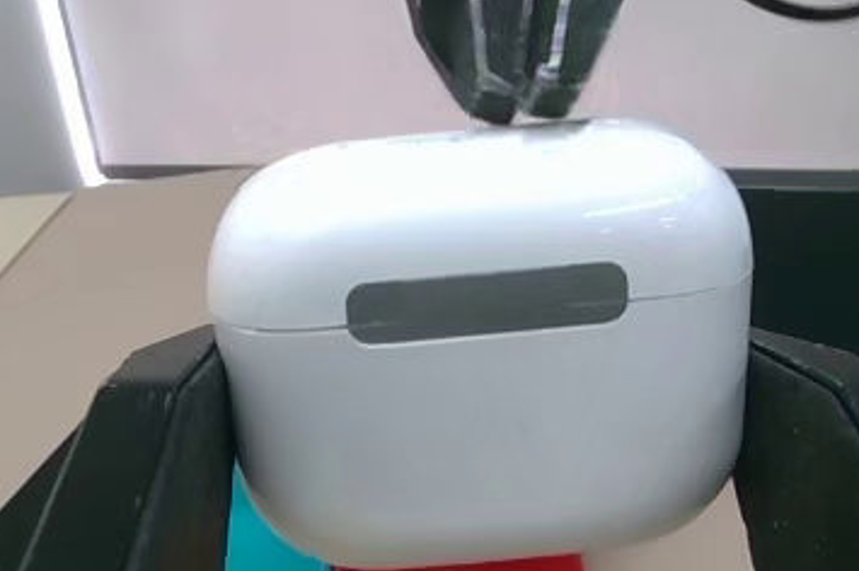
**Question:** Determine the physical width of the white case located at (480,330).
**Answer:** 1.9 in

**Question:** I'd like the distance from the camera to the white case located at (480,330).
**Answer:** 3.3 in

